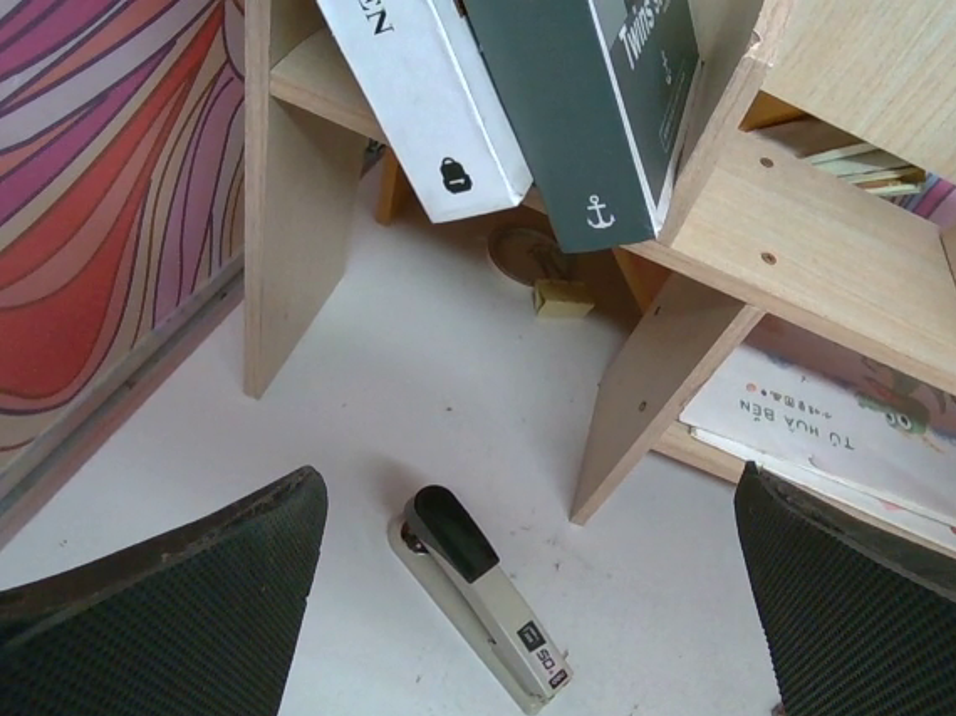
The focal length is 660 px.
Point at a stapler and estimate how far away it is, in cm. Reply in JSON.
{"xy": [438, 540], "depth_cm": 39.3}
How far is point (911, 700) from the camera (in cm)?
8.0
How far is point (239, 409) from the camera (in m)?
0.46
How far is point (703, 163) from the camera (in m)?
0.27
